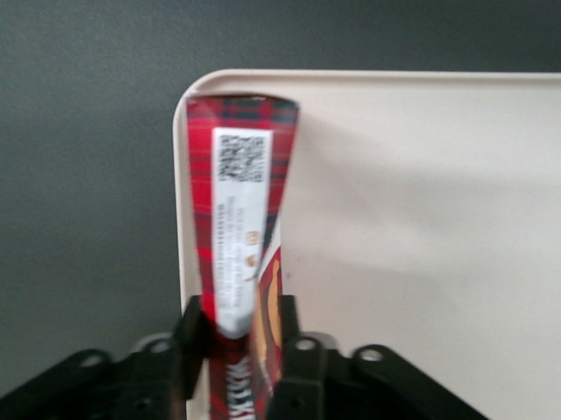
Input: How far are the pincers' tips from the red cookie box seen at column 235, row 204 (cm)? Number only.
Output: 5.5
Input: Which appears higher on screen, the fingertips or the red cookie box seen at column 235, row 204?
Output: the red cookie box seen at column 235, row 204
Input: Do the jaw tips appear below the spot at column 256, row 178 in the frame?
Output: yes
